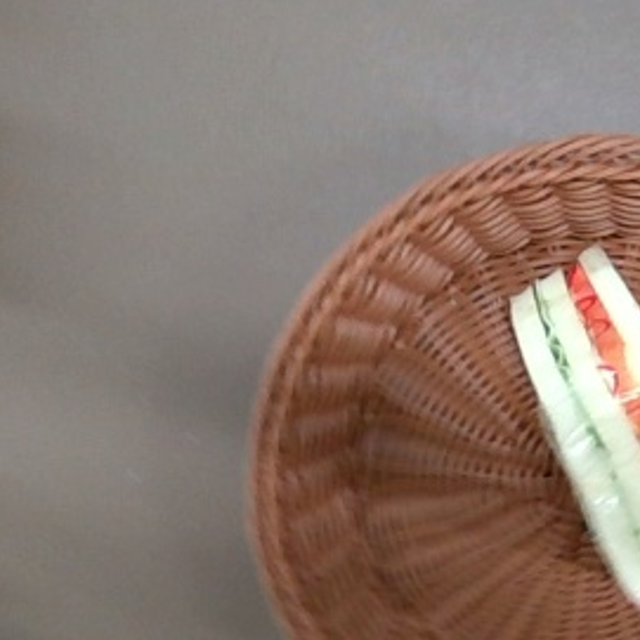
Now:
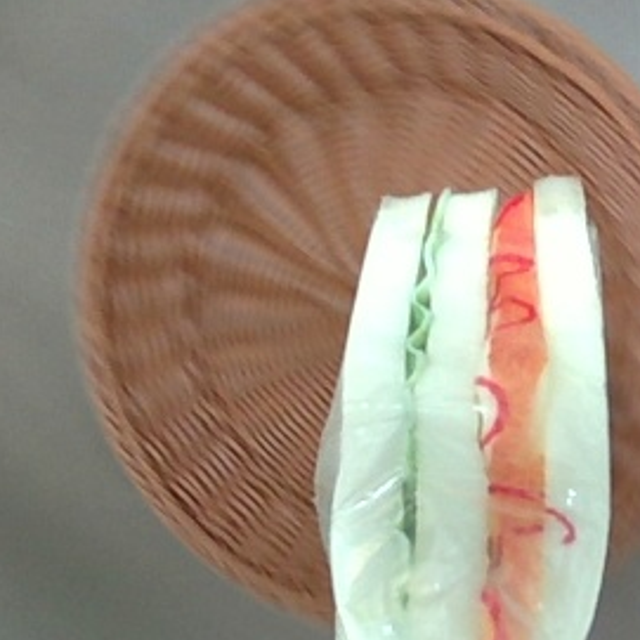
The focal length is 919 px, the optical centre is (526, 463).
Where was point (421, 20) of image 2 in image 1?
[563, 185]
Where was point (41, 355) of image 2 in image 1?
[202, 603]
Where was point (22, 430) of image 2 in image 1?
out of view
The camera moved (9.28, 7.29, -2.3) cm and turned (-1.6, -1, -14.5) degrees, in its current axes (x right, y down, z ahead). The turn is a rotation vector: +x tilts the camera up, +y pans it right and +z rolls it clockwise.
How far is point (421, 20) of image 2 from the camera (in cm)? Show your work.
Same point in image 1: (563, 185)
Lens distortion: small
Corrected for the turn = (563, 185) rotated by (1.6, 1, 14.5) degrees = (652, 177)
Shift in x = 652 − 421 = 231 px
Pixels from centre = 652 − 526 = 126 px
Depth = (focal length × move right − pixels from centre × move ahead) ÷ shift = (919 × 9.28 − 126 × (-2.3)) ÷ 231 = (8528.32 − (-289.8)) ÷ 231 = 8818.12 ÷ 231 = 38.2 cm
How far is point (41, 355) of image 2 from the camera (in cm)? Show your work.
Same point in image 1: (202, 603)
Lens distortion: small
Corrected for the turn = (202, 603) rotated by (1.6, 1, 14.5) degrees = (199, 494)
Shift in x = 199 − 41 = 158 px
Pixels from centre = 199 − 526 = -327 px
Depth = (focal length × move right − pixels from centre × move ahead) ÷ shift = (919 × 9.28 − (-327) × (-2.3)) ÷ 158 = (8528.32 − 752.1) ÷ 158 = 7776.22 ÷ 158 = 49.2 cm
